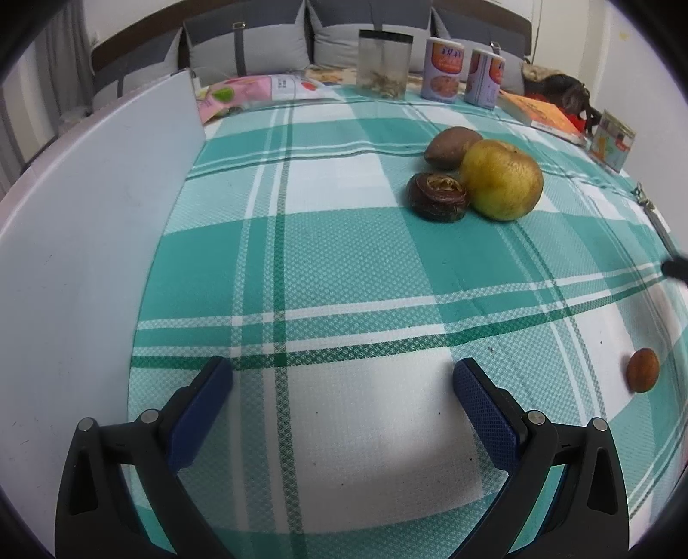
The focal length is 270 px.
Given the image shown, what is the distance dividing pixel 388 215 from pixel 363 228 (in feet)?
0.072

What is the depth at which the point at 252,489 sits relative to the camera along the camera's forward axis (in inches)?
3.16

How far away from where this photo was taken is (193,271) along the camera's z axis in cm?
14.4

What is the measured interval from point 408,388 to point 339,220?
108 millimetres

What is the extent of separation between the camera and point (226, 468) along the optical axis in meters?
0.085

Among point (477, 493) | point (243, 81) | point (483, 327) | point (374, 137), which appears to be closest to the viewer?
point (477, 493)

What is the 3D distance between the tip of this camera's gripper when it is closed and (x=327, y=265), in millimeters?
48

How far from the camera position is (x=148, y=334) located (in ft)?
0.391

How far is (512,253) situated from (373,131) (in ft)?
0.625

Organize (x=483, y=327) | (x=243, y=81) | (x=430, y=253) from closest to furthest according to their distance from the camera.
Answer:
(x=483, y=327) → (x=430, y=253) → (x=243, y=81)

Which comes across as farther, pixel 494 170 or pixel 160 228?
pixel 160 228

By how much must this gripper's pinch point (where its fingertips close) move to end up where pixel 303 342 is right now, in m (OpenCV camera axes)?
(-0.017, -0.008, -0.011)

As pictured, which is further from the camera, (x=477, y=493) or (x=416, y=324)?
(x=416, y=324)

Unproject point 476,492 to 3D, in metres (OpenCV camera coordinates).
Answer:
(0.058, 0.088, 0.076)

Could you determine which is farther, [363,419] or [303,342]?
[303,342]

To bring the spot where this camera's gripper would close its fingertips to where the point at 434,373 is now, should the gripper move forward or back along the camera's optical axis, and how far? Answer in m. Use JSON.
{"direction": "back", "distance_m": 0.021}

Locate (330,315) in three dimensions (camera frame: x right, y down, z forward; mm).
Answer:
(-5, 15, 127)

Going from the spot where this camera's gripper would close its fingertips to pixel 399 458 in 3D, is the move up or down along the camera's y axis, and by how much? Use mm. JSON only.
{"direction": "down", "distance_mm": 35}

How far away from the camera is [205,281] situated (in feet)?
0.459

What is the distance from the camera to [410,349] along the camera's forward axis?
0.117m

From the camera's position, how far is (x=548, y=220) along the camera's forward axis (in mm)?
174

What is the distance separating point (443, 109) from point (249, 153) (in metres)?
0.299

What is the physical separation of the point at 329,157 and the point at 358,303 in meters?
0.149

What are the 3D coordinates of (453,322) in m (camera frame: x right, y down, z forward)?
(0.056, 0.019, 0.123)

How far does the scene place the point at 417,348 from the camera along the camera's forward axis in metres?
0.117

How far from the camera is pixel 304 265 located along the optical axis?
14.4cm

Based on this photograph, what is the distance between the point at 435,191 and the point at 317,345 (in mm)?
119
